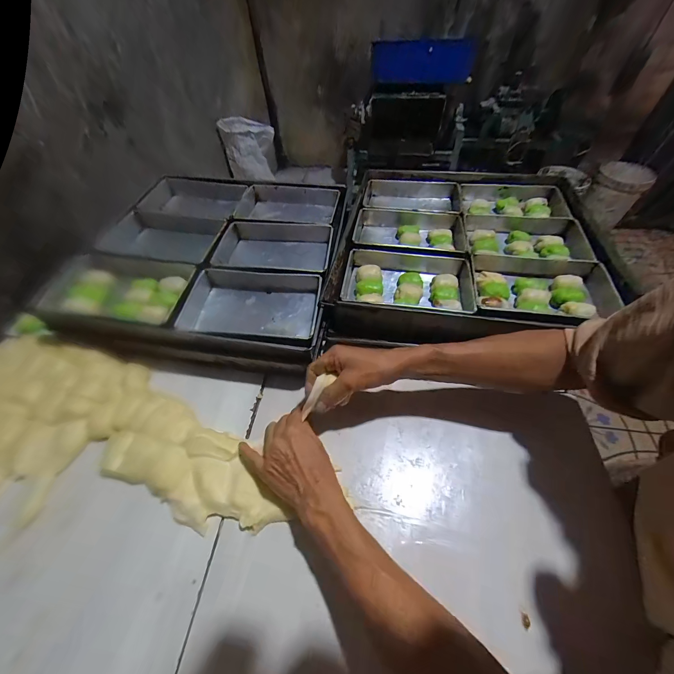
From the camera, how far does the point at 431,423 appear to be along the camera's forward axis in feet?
1.44

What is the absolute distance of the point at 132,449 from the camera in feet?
1.32

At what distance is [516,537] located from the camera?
1.193 feet

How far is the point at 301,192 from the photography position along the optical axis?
69.4cm

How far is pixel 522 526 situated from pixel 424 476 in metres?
0.12

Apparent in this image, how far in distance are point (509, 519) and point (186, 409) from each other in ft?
1.52

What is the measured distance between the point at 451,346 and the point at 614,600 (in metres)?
0.31

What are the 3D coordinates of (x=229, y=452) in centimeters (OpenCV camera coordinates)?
(-14.8, 15.9, 40.7)

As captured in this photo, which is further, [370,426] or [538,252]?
[538,252]

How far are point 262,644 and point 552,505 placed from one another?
0.38m

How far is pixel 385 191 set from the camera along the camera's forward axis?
773 mm

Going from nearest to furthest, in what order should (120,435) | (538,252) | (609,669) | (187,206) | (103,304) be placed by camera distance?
(609,669) → (120,435) → (103,304) → (538,252) → (187,206)

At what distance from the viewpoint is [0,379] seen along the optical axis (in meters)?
0.46

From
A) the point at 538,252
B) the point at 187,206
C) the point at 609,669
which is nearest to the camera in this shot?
the point at 609,669

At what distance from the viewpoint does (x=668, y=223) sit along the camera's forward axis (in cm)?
55.7

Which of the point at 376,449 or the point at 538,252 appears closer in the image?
the point at 376,449

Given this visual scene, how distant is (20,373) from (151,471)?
293 millimetres

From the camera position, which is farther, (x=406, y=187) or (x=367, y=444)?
(x=406, y=187)

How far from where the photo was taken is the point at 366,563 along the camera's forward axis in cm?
27.0

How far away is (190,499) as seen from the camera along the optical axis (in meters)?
0.37

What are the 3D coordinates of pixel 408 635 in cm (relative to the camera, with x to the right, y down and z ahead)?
(5.5, 22.9, 22.6)

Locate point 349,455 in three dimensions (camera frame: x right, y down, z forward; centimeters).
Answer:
(1.8, 16.8, 41.7)

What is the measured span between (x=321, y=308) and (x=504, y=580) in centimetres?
41.0
